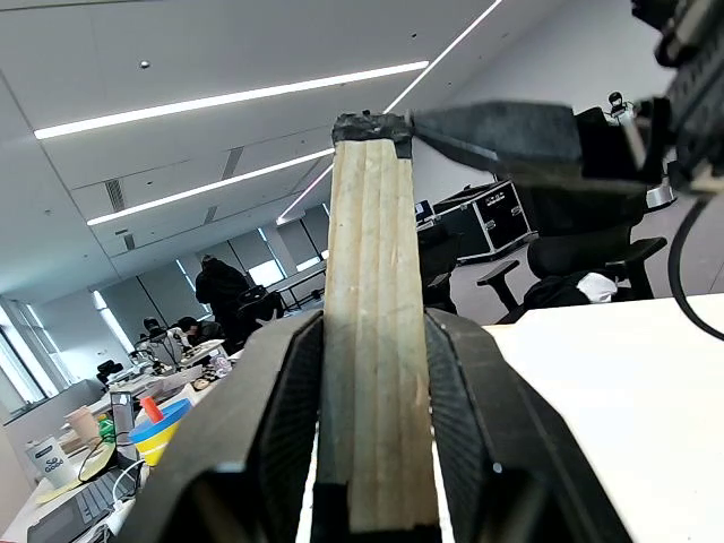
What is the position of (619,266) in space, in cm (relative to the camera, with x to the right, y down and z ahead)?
(81.2, -9.5, 111.4)

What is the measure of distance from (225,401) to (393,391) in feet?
0.13

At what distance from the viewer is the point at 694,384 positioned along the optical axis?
0.37 m

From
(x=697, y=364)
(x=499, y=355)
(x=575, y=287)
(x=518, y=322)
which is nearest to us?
(x=499, y=355)

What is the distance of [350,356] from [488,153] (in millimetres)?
76

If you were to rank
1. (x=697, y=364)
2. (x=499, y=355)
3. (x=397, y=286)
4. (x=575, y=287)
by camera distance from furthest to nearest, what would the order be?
(x=575, y=287) → (x=697, y=364) → (x=397, y=286) → (x=499, y=355)

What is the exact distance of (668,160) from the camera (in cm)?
12.7

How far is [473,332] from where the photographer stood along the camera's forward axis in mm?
78

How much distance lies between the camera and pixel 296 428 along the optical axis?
0.07 m

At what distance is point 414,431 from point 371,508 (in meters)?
0.02

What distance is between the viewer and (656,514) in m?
0.27

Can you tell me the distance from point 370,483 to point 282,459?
24 millimetres

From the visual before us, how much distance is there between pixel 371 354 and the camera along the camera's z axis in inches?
3.43

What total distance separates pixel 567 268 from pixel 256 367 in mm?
1517

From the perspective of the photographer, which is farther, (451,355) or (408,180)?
(408,180)

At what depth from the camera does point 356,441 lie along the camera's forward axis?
77mm

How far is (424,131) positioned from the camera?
0.11m

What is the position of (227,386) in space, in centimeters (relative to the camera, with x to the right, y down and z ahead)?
(-2.6, 1.7, 6.4)

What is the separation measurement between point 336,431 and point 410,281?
0.149 feet

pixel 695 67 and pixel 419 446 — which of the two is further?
pixel 695 67

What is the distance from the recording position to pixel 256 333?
8.2 centimetres

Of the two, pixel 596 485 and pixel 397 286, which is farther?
pixel 397 286

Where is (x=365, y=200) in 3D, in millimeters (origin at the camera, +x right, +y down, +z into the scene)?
(-1, -30, 110)
